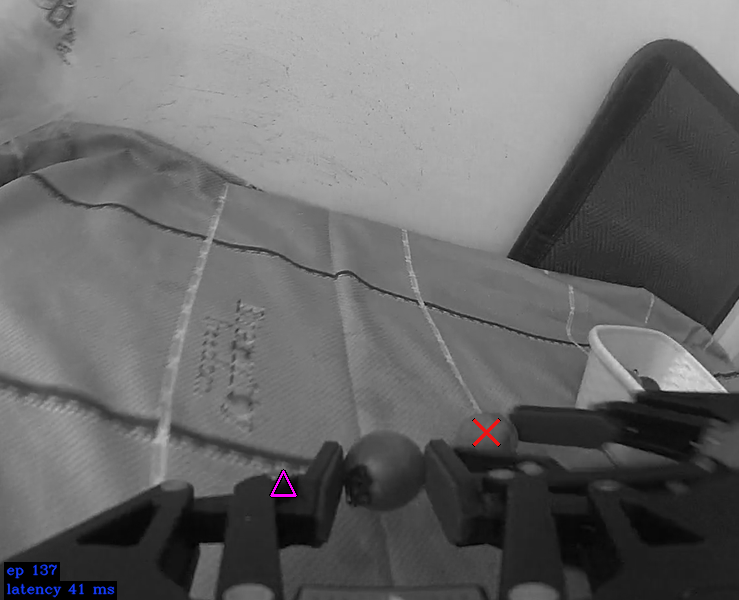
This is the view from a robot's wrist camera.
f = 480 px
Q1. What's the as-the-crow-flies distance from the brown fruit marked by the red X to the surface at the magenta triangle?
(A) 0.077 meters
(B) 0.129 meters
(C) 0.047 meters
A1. (B) 0.129 meters

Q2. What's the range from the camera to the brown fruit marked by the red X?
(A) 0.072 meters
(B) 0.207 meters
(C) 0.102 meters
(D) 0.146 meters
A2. (B) 0.207 meters

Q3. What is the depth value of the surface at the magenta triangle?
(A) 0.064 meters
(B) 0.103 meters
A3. (B) 0.103 meters

